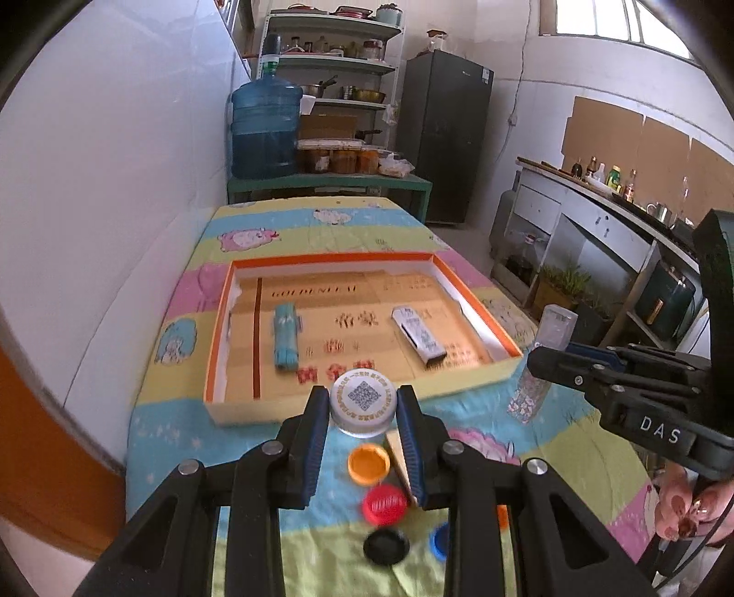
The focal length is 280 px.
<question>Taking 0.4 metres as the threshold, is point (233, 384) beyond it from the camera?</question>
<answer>No.</answer>
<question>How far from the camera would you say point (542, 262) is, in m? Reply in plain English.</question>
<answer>Point (542, 262) sits 1.210 metres from the camera.</answer>
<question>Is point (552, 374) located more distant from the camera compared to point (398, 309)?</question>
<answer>No.</answer>
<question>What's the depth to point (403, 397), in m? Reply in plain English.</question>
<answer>The distance between the lens and point (403, 397) is 0.111 metres.</answer>
